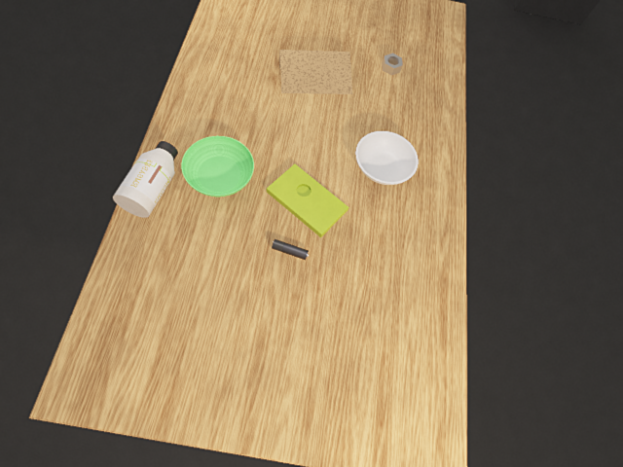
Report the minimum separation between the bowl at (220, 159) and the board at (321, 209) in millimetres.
27 mm

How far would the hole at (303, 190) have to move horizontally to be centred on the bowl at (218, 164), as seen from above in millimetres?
128 mm

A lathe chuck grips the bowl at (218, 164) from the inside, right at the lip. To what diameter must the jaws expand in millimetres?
100 mm

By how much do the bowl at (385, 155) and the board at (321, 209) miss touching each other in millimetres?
55 mm

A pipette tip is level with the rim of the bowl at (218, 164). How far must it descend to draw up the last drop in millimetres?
24 mm

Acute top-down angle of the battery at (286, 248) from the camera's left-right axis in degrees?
18°

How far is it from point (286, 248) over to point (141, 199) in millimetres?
201 mm

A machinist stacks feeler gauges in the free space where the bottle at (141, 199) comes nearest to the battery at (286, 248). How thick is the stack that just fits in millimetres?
168 mm

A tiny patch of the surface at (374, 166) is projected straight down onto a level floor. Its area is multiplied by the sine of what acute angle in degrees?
89°

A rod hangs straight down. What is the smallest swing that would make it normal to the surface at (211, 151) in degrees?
41°

